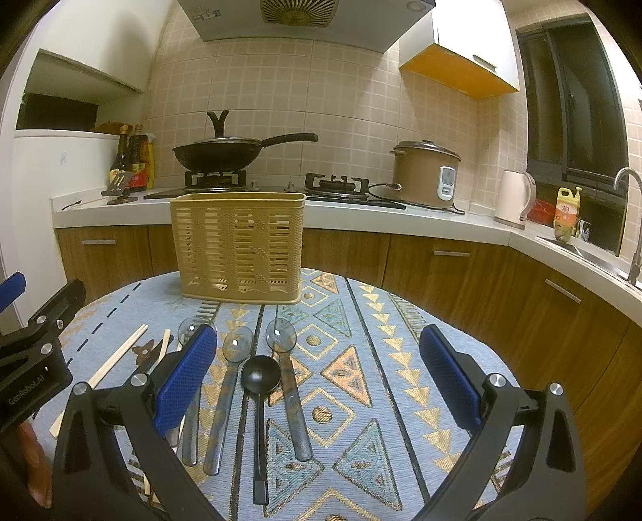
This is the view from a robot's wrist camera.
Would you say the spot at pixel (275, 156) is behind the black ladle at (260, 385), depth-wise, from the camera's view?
Yes.
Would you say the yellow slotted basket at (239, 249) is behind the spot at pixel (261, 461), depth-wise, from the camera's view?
Yes.
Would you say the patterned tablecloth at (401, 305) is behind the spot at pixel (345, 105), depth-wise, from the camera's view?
No.
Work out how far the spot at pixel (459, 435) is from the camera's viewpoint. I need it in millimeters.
148 millimeters.
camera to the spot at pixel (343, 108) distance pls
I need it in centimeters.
97 centimeters.
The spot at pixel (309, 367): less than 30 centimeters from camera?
Yes.
